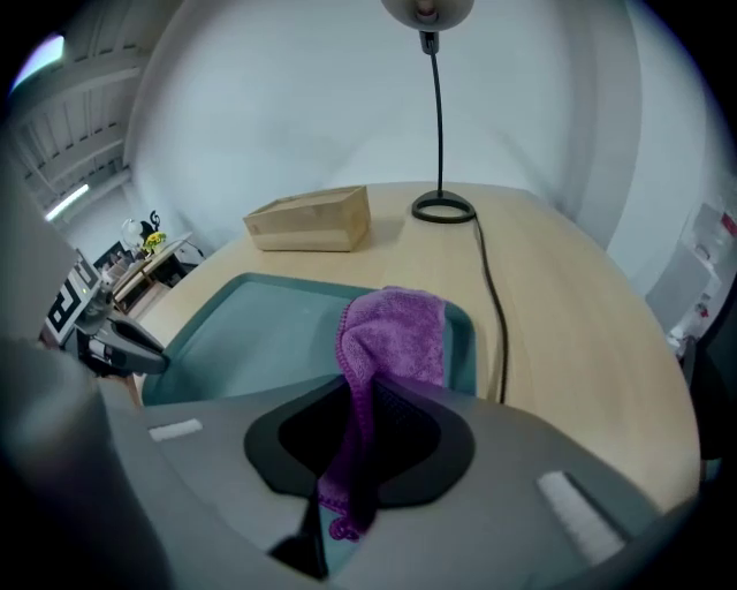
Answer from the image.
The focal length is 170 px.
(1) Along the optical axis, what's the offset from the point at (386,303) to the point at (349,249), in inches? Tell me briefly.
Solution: Around 5.9 inches, I think.
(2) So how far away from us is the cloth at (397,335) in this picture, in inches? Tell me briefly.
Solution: Around 4.3 inches.
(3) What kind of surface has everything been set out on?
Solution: The things are on a light wood-coloured table with a rounded edge.
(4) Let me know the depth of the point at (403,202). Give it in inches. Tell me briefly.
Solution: Looks like 17.3 inches.
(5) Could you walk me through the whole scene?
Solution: A gripper is in the foreground with a purple cloth at its jaws, above a teal tray on a pale wooden table. Behind the tray are a brown cardboard box and a lamp-like object with a black stem, a ring-shaped base and a cable running across the table. A white wall stands behind the table, and a cluttered workspace with ceiling lights is visible to the left.
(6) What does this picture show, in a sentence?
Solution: It shows a wide-angle view from a gripper with a purple cloth at its jaws, over a teal tray on a table that also holds a cardboard box and a stand with a black cable.
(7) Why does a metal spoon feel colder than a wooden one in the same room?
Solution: Metal conducts heat away from your hand faster than wood does, so it feels colder even at the same temperature.
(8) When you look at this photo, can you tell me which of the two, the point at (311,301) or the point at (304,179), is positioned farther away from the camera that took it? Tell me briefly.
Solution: Probably the point at (304,179).
